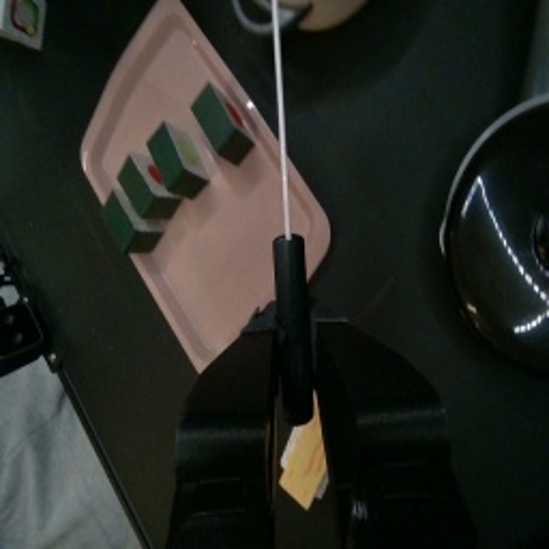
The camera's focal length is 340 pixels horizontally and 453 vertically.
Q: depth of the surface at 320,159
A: 25.9 cm.
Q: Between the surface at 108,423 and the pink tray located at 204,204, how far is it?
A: 20.6 cm.
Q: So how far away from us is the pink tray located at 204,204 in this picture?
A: 29.5 cm.
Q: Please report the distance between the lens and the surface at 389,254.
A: 24.4 cm.
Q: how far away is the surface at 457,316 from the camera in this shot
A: 22.9 cm.
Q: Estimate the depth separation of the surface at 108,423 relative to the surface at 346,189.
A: 9.8 cm.
